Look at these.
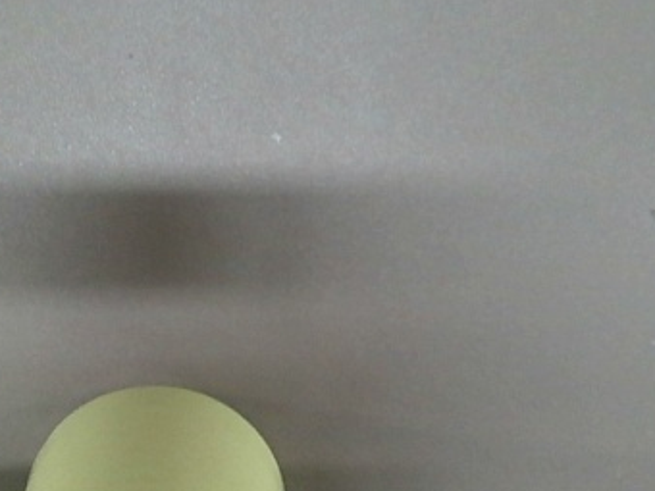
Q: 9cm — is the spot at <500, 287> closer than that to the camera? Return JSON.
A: {"answer": false}
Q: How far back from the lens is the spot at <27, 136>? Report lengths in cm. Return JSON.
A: {"answer_cm": 19.4}
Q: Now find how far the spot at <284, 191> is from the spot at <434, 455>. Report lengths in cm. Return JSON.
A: {"answer_cm": 8.9}
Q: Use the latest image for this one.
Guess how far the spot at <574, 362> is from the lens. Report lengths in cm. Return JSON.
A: {"answer_cm": 22.7}
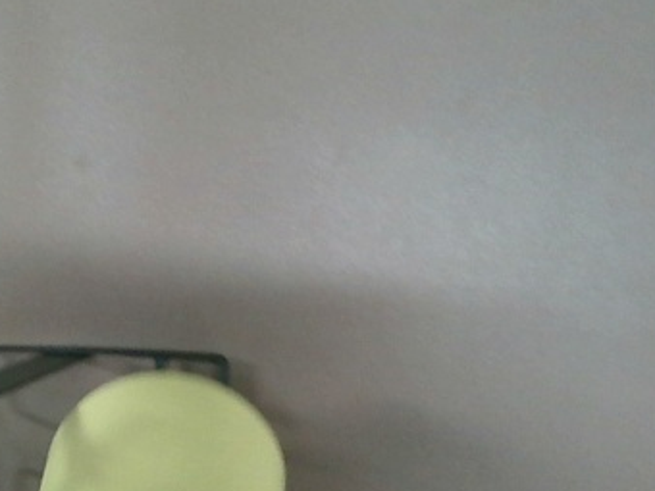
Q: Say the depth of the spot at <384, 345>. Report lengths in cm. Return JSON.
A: {"answer_cm": 29.8}
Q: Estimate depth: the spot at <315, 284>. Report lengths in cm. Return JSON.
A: {"answer_cm": 29.8}
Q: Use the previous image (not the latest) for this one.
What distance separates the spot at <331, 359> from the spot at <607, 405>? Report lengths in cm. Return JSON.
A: {"answer_cm": 8.4}
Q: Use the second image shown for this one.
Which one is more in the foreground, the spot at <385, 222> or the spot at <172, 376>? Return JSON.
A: {"answer": "spot at <172, 376>"}
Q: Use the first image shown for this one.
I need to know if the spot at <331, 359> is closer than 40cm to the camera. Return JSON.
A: {"answer": true}
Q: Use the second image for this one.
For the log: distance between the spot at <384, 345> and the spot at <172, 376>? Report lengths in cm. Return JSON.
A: {"answer_cm": 11.8}
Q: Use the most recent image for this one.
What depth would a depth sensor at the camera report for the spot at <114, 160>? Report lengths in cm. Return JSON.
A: {"answer_cm": 29.8}
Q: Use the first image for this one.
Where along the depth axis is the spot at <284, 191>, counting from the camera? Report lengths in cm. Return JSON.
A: {"answer_cm": 20.8}
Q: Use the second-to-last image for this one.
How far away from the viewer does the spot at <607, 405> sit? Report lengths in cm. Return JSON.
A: {"answer_cm": 23.0}
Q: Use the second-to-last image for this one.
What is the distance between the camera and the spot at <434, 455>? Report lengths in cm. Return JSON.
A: {"answer_cm": 22.2}
